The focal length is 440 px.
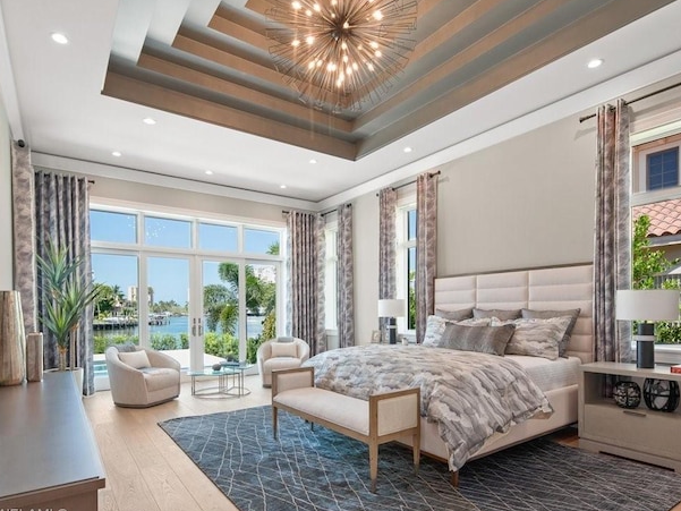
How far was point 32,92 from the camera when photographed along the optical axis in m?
4.05

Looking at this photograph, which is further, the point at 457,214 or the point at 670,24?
the point at 457,214

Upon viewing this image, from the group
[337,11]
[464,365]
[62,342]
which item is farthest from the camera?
[62,342]

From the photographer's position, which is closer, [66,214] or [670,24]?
[670,24]

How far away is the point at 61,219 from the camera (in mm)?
5705

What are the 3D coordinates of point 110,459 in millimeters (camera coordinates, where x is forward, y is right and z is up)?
(3482, -1812, -1607)

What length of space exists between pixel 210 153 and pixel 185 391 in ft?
10.7

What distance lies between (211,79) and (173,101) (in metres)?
0.45

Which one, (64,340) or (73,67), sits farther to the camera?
(64,340)

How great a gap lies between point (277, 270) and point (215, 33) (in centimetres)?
470

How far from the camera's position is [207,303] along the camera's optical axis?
7228mm

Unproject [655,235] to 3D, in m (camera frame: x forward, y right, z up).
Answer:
(3.88, 2.80, 0.18)

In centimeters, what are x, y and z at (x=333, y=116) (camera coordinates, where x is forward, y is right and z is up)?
(545, -8, 173)

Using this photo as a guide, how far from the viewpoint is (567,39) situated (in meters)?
3.62

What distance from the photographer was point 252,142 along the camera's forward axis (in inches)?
210

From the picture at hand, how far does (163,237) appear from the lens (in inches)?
272

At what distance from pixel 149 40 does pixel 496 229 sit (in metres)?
4.05

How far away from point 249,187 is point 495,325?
15.3ft

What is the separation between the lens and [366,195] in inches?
283

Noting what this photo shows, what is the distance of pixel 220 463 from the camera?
3339mm

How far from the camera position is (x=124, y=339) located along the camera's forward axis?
642 centimetres

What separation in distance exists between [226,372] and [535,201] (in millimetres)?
4114

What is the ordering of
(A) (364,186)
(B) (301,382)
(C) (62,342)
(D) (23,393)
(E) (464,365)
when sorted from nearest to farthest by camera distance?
(D) (23,393), (E) (464,365), (B) (301,382), (C) (62,342), (A) (364,186)
